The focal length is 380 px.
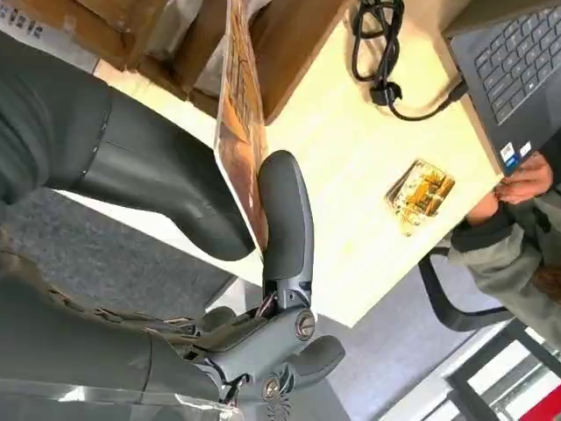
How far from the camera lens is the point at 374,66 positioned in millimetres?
327

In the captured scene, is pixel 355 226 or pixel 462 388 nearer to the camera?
pixel 355 226

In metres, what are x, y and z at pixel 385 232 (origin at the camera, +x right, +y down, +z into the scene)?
(0.128, 0.027, 0.468)

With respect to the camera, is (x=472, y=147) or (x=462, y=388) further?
(x=462, y=388)

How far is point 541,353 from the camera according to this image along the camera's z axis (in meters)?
2.774

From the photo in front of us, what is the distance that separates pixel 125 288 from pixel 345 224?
1.076 meters

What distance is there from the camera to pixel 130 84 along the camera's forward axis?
0.250 m

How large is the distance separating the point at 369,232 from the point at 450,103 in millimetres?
166

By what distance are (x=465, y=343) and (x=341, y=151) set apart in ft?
9.962

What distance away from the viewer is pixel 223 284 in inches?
57.82

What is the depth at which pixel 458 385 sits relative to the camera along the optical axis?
2.976 m

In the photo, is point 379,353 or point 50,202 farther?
point 379,353

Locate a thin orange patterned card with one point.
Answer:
(241, 132)

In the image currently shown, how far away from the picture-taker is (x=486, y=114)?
40.3 cm

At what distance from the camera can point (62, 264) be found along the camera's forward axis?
3.718 feet

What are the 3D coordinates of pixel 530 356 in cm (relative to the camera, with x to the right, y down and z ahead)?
(198.3, 115.8, 299.7)

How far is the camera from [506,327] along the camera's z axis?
2947 mm

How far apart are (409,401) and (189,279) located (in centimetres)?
243.7
